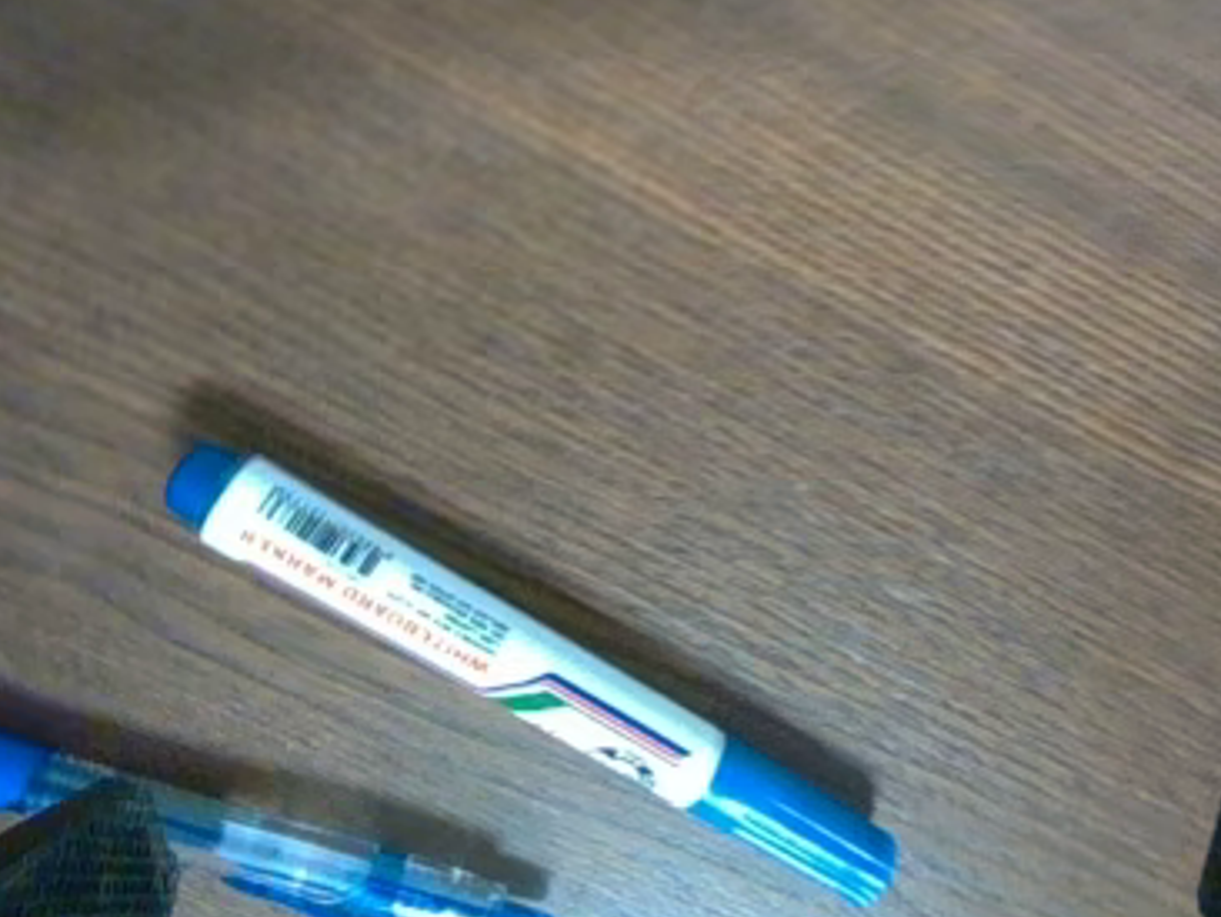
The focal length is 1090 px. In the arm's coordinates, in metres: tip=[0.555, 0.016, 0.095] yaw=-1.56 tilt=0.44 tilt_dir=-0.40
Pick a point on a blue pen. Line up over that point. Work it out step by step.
Blue pen: at (401, 901)
Spot straight below the gripper: (589, 617)
Gap right in the picture ≈ -0.032 m
Gap up in the picture ≈ -0.046 m
Picture right, in the arm's axes = (cos(yaw), sin(yaw)) = (cos(-1.56), sin(-1.56)) = (0.011, -1.000)
Picture up, in the arm's axes = (-sin(yaw), cos(yaw)) = (1.000, 0.011)
Move = gap right × picture right + gap up × picture up = -0.032 × (0.011, -1.000) + (-0.046) × (1.000, 0.011) = (-0.046, 0.031) m
Goal = tip + move = (0.555, 0.016) + (-0.046, 0.031) = (0.509, 0.047) m
Length of the move = √((-0.046)² + 0.031²) = 0.055 m
Lined up to begin with (within 0.02 m)? 0.055 ≥ 0.02, so no
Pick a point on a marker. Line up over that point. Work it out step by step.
Marker: at (268, 521)
Spot straight below the gripper: (589, 617)
Gap right in the picture ≈ -0.052 m
Gap up in the picture ≈ 0.020 m
Picture right, in the arm's axes = (cos(yaw), sin(yaw)) = (cos(-1.56), sin(-1.56)) = (0.011, -1.000)
Picture up, in the arm's axes = (-sin(yaw), cos(yaw)) = (1.000, 0.011)
Move = gap right × picture right + gap up × picture up = -0.052 × (0.011, -1.000) + 0.020 × (1.000, 0.011) = (0.019, 0.052) m
Goal = tip + move = (0.555, 0.016) + (0.019, 0.052) = (0.574, 0.068) m
Length of the move = √(0.019² + 0.052²) = 0.055 m
Lined up to begin with (within 0.02 m)? 0.055 ≥ 0.02, so no
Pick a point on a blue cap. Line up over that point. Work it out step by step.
Blue cap: at (762, 805)
Spot straight below the gripper: (589, 617)
Gap right in the picture ≈ 0.029 m
Gap up in the picture ≈ -0.031 m
Picture right, in the arm's axes = (cos(yaw), sin(yaw)) = (cos(-1.56), sin(-1.56)) = (0.011, -1.000)
Picture up, in the arm's axes = (-sin(yaw), cos(yaw)) = (1.000, 0.011)
Move = gap right × picture right + gap up × picture up = 0.029 × (0.011, -1.000) + (-0.031) × (1.000, 0.011) = (-0.031, -0.029) m
Goal = tip + move = (0.555, 0.016) + (-0.031, -0.029) = (0.524, -0.013) m
Length of the move = √((-0.031)² + (-0.029)²) = 0.042 m
Lined up to begin with (within 0.02 m)? 0.042 ≥ 0.02, so no
